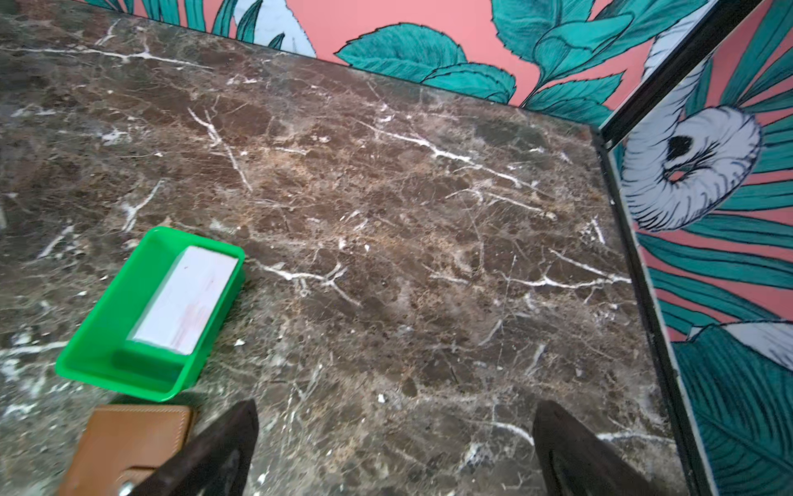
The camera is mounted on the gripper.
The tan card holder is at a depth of 222 mm.
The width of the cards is 53 mm.
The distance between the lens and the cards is 242 mm.
